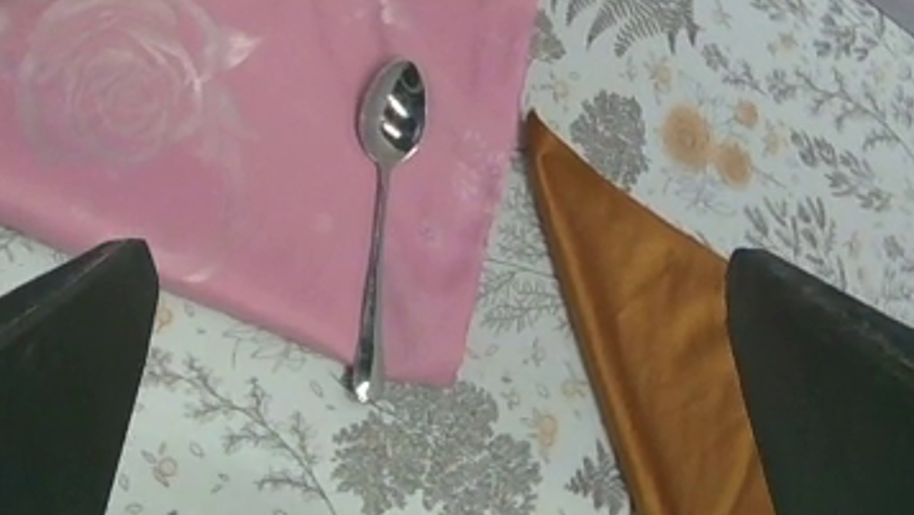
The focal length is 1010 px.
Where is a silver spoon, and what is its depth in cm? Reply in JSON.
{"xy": [395, 101], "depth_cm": 50.3}
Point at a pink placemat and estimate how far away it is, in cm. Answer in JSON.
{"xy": [167, 101], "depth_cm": 46.0}
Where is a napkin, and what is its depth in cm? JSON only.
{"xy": [646, 288], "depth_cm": 58.6}
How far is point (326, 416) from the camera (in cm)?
47.8
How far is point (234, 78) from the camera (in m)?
0.478
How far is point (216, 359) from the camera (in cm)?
45.7
